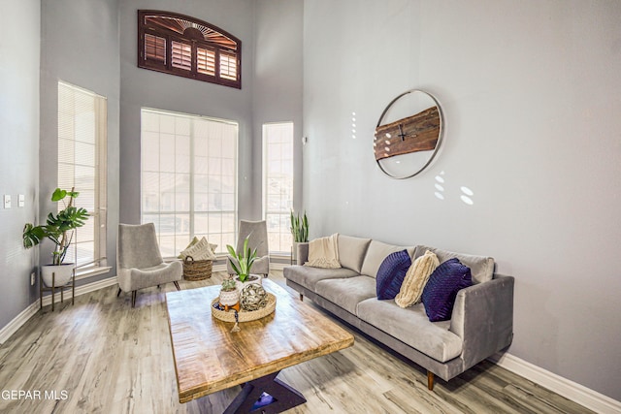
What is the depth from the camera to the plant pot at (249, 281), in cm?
221.2
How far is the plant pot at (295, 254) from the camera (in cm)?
501.0
